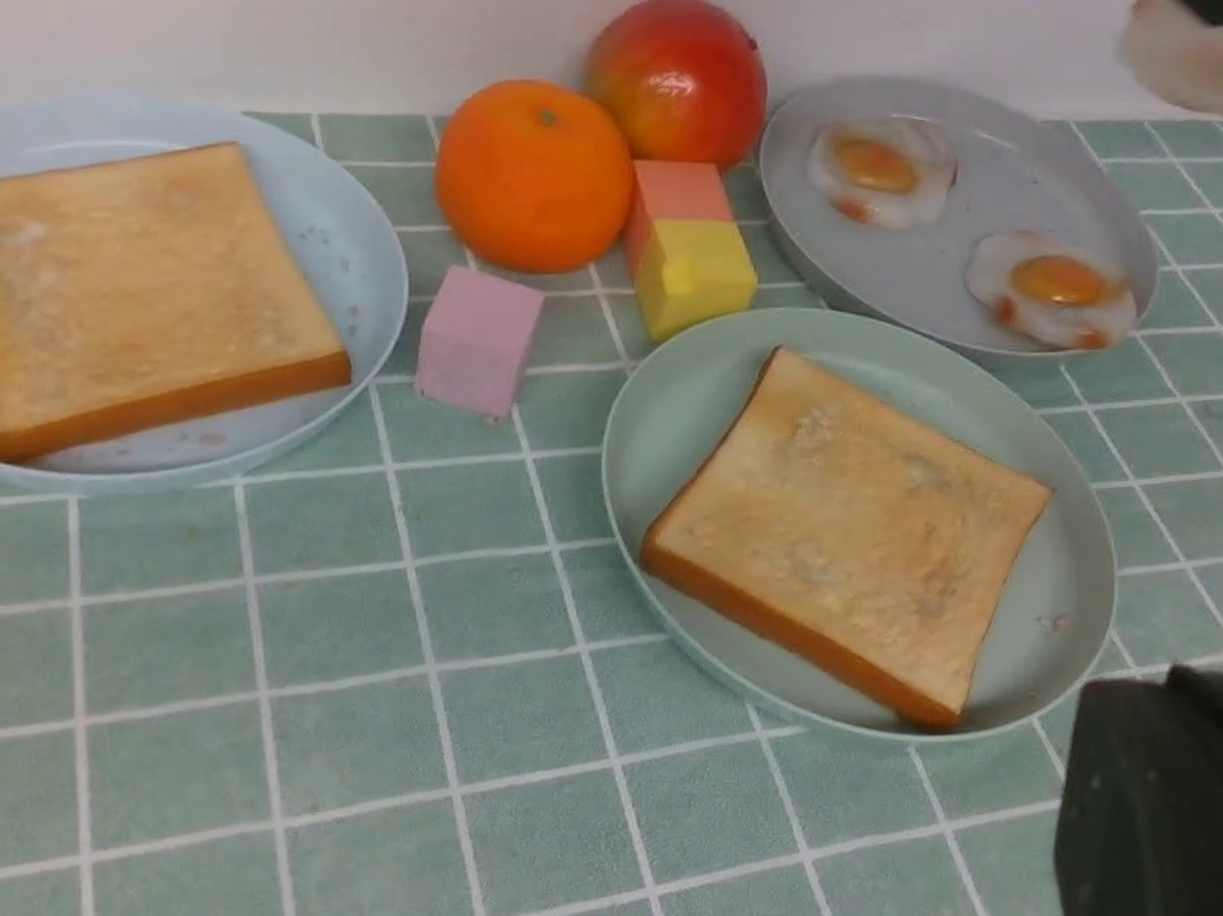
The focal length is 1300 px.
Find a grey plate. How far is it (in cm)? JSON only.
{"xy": [683, 395], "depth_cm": 48.3}
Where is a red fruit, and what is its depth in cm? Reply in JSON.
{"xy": [677, 81], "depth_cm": 51.8}
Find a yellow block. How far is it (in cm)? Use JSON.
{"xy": [696, 279], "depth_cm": 48.7}
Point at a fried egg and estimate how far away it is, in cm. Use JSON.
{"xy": [1048, 286], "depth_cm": 56.9}
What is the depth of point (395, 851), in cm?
35.4
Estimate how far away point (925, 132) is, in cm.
63.9
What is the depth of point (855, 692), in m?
0.41
